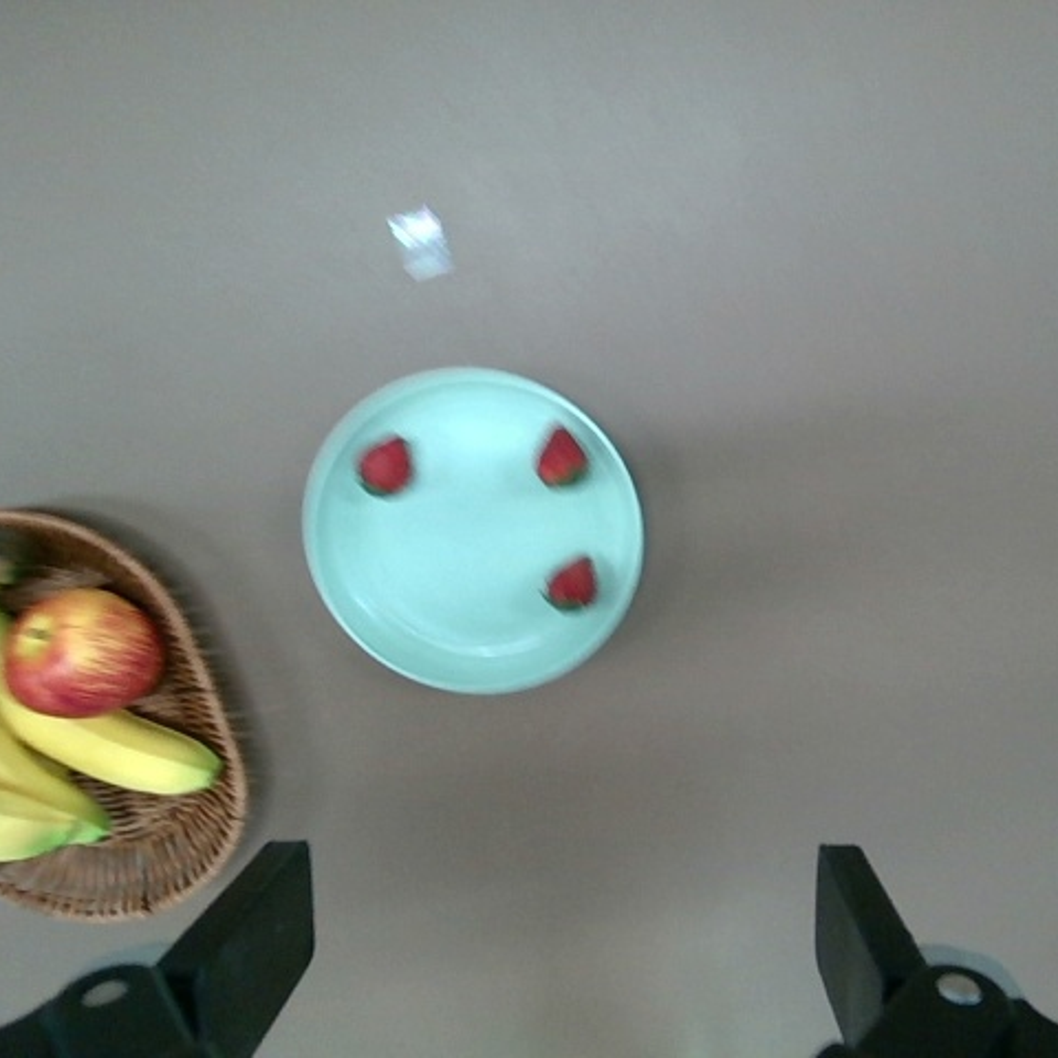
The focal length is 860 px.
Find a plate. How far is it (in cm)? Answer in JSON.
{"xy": [461, 585], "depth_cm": 53.5}
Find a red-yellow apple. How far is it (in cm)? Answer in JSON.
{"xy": [82, 653], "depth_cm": 47.8}
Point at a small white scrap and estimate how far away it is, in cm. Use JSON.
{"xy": [419, 243], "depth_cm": 48.4}
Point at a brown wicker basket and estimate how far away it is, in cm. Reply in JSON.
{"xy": [153, 849], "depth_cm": 57.1}
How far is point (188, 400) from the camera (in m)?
0.502
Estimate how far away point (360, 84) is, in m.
0.460
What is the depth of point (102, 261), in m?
0.478
